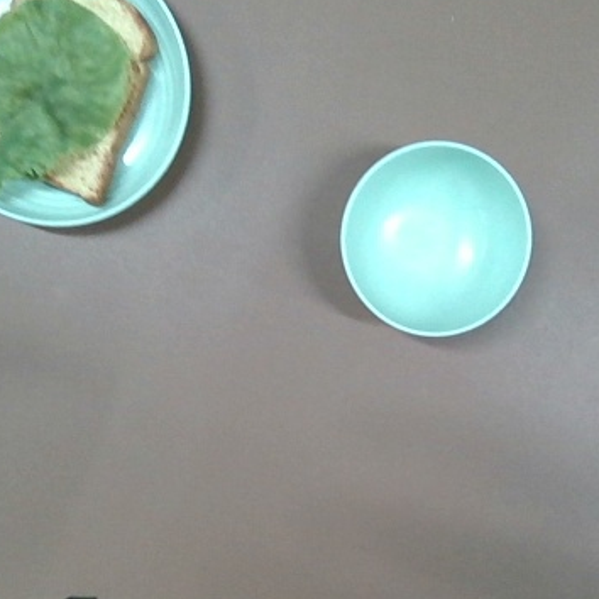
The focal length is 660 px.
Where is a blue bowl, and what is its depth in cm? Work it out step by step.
Pixel: (437, 230)
Edge pixels: (435, 141), (435, 335)
Size in the image = 335 − 141 = 194 px
Actual size ≈ 13.6 cm
Distance = focal length × actual size / size in the image = 660 × 13.6 / 194 = 46.3 cm
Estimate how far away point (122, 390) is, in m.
0.522
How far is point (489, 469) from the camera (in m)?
0.541
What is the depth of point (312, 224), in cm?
51.0
